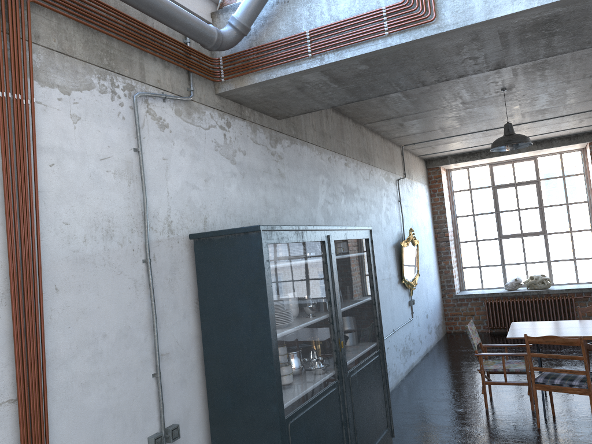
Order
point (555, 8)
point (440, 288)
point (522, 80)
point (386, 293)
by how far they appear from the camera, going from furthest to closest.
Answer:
point (440, 288)
point (386, 293)
point (522, 80)
point (555, 8)

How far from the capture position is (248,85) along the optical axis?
157 inches

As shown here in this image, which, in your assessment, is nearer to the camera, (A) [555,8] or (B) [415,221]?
(A) [555,8]

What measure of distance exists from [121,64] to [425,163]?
9.29 meters

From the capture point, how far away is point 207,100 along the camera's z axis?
4011 millimetres

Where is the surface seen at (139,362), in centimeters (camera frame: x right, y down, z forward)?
(-93, 83, 304)

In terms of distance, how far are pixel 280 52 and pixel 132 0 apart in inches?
46.3

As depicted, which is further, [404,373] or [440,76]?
[404,373]

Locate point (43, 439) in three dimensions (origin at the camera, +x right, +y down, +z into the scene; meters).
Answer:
(-1.18, 1.01, 2.38)

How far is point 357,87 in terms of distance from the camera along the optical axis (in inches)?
170

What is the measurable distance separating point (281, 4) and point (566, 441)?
4.80 m

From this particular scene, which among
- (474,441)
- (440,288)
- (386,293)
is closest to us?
(474,441)

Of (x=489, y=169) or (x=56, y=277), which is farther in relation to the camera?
(x=489, y=169)

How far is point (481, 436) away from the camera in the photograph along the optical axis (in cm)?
533

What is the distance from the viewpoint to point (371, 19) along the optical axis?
353cm

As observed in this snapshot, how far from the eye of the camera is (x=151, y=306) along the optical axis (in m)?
3.15

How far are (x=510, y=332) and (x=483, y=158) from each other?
227 inches

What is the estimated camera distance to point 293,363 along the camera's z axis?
141 inches

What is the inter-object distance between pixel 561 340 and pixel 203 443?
3.75 m

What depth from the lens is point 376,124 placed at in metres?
7.73

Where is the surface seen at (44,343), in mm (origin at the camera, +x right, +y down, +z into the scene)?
(-1201, 580, 2445)

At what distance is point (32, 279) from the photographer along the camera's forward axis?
2.43 metres

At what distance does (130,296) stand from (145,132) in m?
1.06
